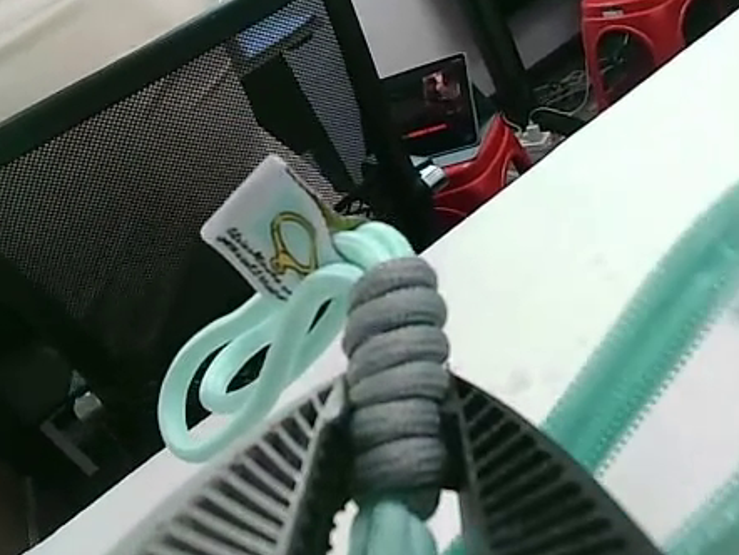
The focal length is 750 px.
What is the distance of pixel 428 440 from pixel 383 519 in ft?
0.04

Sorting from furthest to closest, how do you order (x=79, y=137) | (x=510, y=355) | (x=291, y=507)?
(x=79, y=137), (x=510, y=355), (x=291, y=507)

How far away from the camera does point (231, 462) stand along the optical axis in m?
0.10

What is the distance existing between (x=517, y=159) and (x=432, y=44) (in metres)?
1.04

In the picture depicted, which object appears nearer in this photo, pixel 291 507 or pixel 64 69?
pixel 291 507

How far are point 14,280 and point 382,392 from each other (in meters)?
0.77

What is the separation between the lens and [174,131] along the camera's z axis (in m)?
0.78

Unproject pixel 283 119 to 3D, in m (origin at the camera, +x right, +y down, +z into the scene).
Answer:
(-0.094, -0.173, 0.825)

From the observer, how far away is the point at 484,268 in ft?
1.80

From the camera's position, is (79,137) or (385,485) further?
(79,137)

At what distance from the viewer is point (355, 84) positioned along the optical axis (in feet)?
2.72

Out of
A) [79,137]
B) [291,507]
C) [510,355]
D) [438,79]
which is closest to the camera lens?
[291,507]

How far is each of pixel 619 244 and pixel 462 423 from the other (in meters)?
0.42

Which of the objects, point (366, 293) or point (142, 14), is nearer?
point (366, 293)

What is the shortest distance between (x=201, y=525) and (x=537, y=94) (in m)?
2.43

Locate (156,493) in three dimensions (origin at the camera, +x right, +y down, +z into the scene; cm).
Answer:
(-14.1, 14.3, 51.9)

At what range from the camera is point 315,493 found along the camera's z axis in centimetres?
10.2

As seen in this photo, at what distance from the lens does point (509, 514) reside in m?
0.09

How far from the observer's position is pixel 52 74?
33.01 inches

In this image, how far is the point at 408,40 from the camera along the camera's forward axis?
239.6 cm

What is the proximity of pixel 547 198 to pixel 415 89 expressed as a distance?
3.354 feet

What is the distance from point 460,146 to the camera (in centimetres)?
149.5

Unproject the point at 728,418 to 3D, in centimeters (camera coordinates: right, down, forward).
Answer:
(17.2, 6.8, 35.6)
